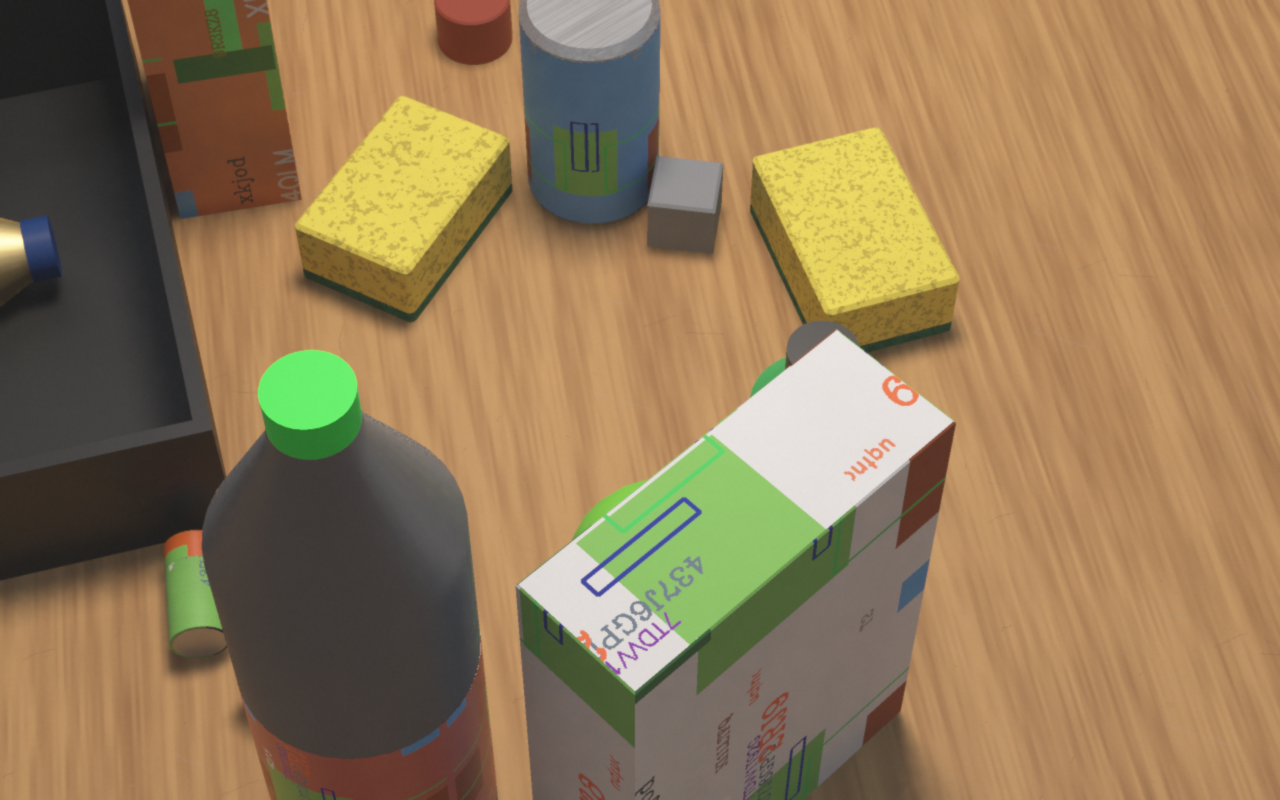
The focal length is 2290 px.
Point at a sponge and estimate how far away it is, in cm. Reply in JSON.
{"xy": [405, 208], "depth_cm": 109.8}
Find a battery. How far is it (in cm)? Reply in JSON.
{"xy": [190, 599], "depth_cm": 98.4}
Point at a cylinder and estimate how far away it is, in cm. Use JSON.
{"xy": [473, 29], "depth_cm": 118.7}
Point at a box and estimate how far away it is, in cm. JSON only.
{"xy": [742, 598], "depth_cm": 76.7}
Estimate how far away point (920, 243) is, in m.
1.085
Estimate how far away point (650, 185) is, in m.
1.140
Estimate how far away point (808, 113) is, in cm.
118.9
